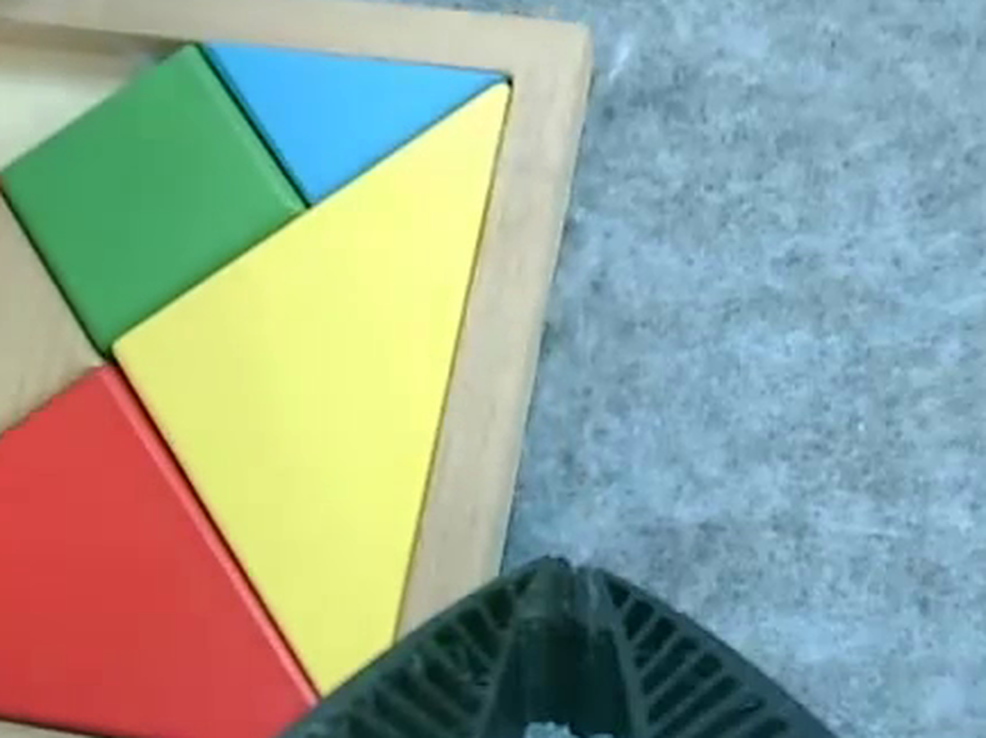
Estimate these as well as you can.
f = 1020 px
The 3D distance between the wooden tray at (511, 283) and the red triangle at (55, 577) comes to 7.1 centimetres.
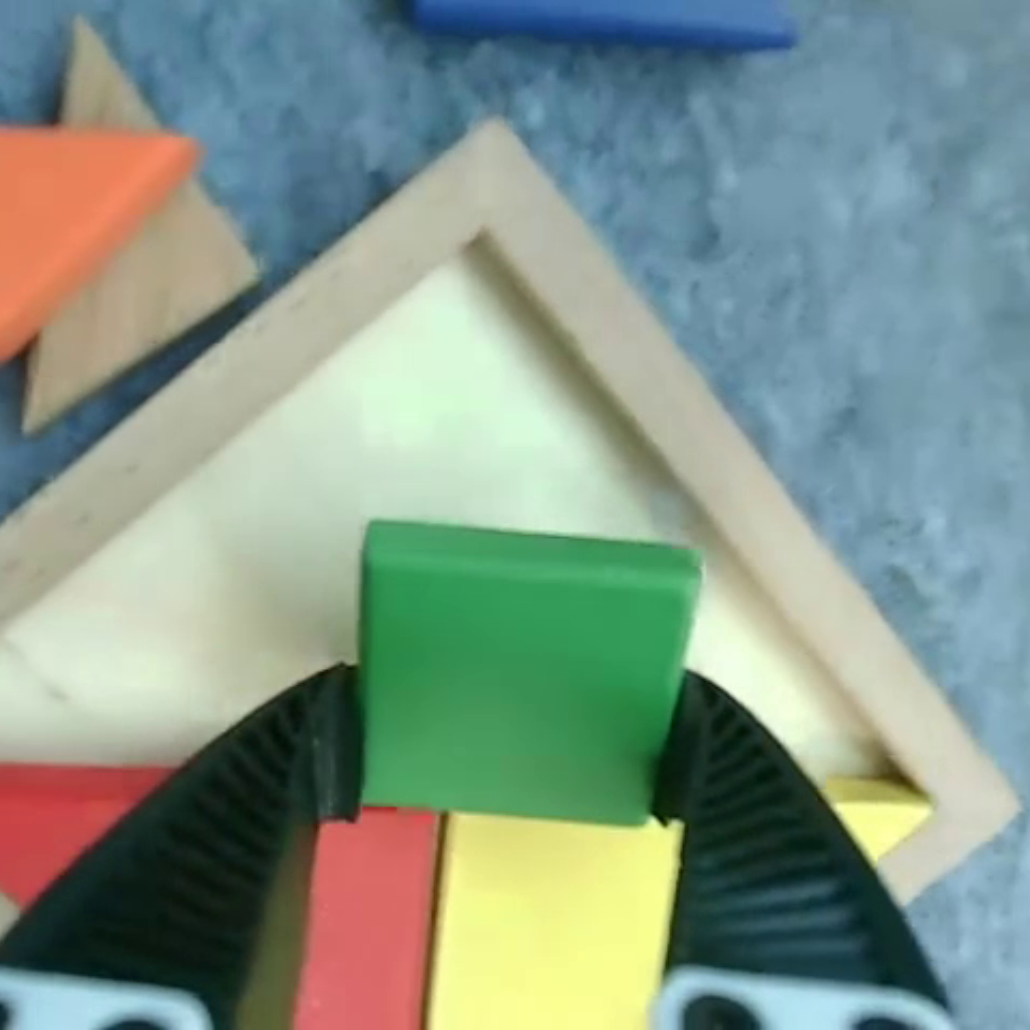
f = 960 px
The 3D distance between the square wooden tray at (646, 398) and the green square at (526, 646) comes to 3.6 centimetres.
